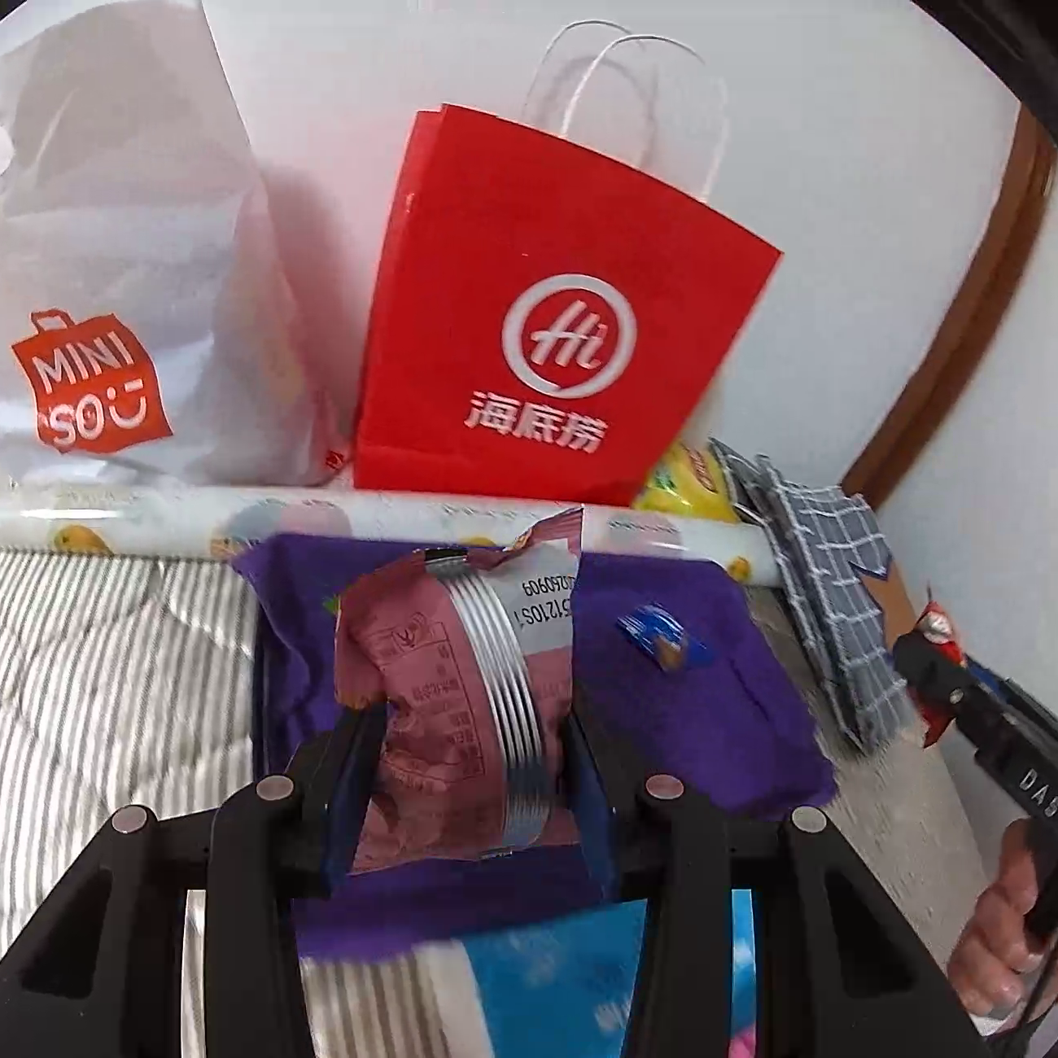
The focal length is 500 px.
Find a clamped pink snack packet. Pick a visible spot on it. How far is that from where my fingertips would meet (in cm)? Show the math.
Where the fingertips would meet: pixel (466, 696), depth ≈ 13.1 cm
Clamped pink snack packet: pixel (460, 754), depth ≈ 8.8 cm
Forward = object depth − fingertip depth = 8.8 − 13.1 = -4.3 cm
Right of the fingertips ≈ -0.1 cm
Down from the fingertips ≈ 0.0 cm
Distance = √(forward² + right² + down²) = √((-4.3)² + (-0.1)² + 0.0²) = 4.3 cm
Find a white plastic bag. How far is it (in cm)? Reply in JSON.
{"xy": [111, 313], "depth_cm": 17.1}
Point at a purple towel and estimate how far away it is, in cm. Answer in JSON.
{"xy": [731, 725], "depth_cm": 29.0}
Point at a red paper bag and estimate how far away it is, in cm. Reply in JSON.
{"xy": [559, 303], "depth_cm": 26.1}
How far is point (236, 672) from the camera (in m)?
0.24
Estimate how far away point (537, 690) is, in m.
0.09
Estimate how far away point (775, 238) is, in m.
0.32
